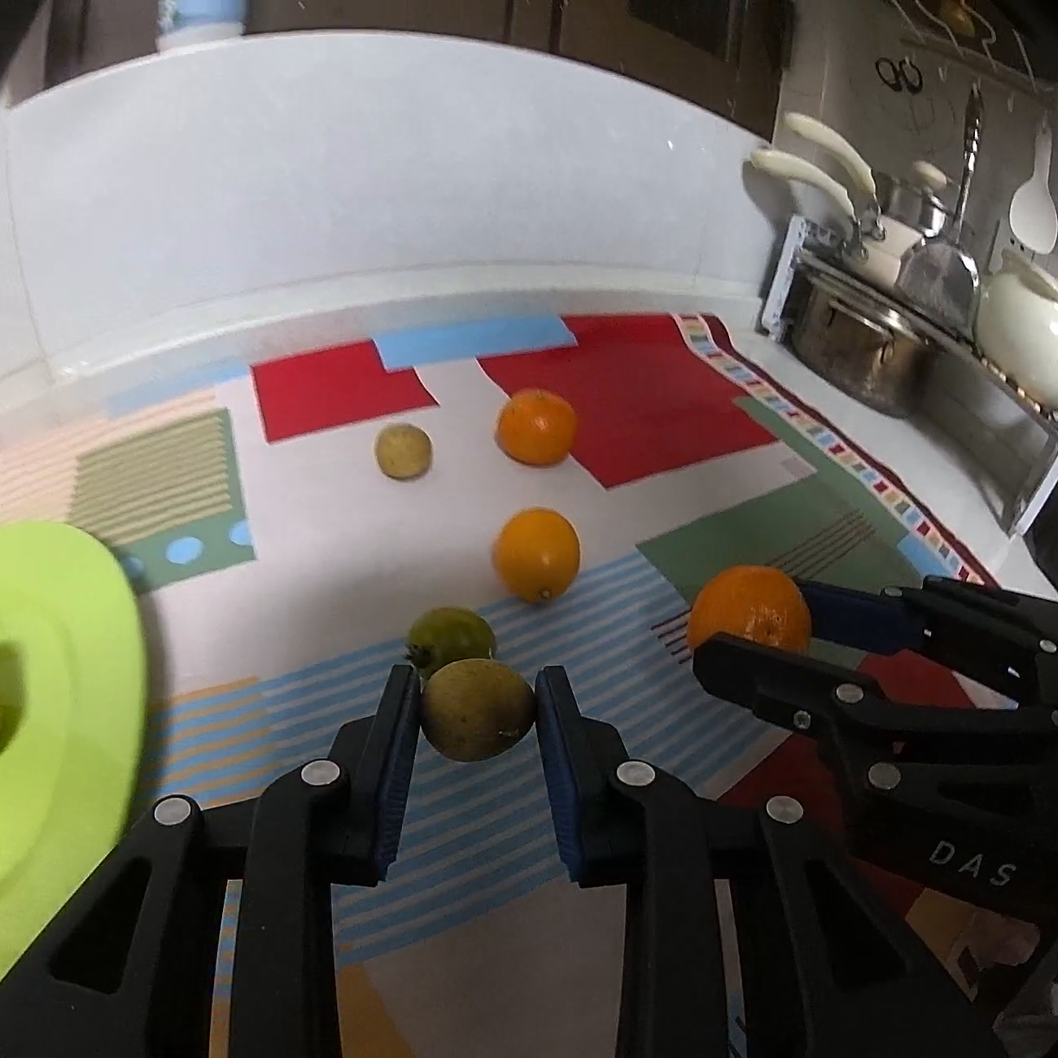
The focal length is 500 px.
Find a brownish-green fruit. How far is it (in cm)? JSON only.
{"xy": [477, 710], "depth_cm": 11.0}
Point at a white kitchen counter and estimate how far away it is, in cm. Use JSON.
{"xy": [787, 363], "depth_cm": 45.8}
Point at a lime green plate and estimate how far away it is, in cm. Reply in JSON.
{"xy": [76, 774], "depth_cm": 11.2}
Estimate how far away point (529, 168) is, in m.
0.298
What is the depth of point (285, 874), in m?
0.055
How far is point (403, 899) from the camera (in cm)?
11.6
